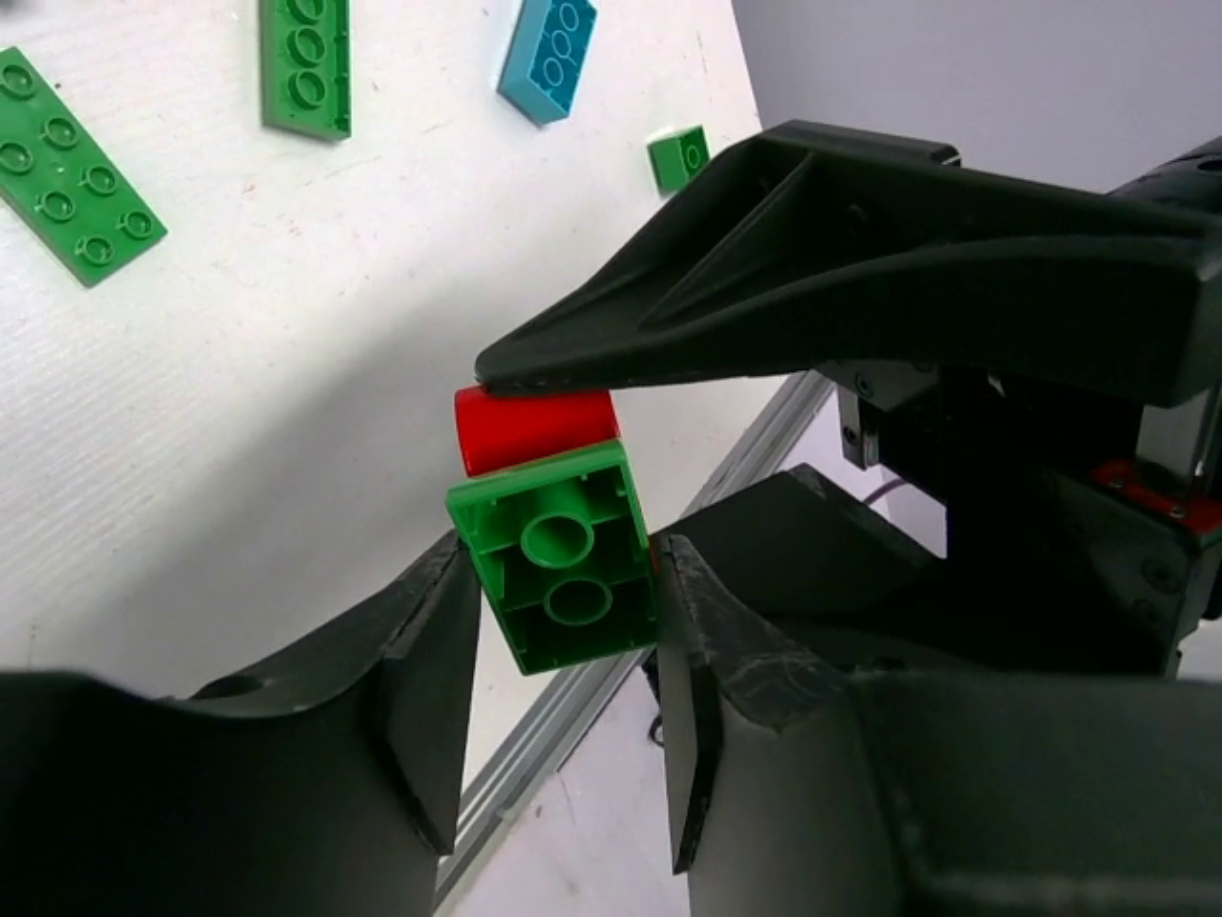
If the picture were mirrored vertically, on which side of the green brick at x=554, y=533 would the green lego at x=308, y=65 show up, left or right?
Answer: Left
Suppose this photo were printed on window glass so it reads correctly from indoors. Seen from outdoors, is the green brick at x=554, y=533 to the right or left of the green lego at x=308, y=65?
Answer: Left
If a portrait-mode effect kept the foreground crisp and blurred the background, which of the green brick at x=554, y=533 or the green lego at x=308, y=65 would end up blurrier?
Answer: The green lego
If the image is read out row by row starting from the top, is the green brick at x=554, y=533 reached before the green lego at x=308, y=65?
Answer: No
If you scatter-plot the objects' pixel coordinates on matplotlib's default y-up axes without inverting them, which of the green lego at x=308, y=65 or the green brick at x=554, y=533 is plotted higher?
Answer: The green brick
